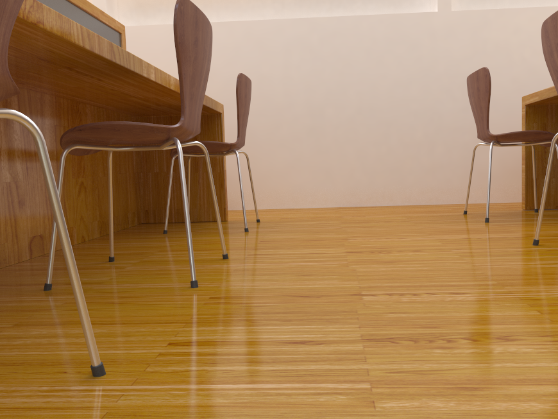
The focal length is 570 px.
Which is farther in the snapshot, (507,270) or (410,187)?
(410,187)

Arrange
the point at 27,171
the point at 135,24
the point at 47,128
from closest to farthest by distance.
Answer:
the point at 27,171
the point at 47,128
the point at 135,24

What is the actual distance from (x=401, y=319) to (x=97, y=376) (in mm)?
520

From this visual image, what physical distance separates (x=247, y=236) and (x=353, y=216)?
0.87 metres

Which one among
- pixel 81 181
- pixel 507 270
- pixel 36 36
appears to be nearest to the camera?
pixel 36 36

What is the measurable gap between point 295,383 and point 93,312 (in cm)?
58

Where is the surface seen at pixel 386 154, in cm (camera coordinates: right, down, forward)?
(69, -35, 363)

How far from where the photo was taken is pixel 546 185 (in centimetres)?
175

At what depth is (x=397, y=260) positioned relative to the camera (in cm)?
162

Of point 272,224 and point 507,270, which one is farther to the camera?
point 272,224

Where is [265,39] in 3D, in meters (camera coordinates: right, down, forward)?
(-0.08, -1.08, 3.64)

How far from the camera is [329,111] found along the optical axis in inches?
143

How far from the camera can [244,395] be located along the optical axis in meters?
0.70

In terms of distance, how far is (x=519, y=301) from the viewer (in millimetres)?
1106

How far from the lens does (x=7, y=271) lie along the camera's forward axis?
1.69 metres

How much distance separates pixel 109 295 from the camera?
130 cm

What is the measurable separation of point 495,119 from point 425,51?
612 mm

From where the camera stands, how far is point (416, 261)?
5.22 ft

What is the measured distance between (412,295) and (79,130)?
868mm

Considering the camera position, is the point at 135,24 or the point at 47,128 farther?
the point at 135,24

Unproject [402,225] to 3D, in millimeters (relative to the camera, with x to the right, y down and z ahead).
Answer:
(547, 71, 2501)

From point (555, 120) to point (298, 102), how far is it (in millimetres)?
1515

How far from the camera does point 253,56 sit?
3.65m
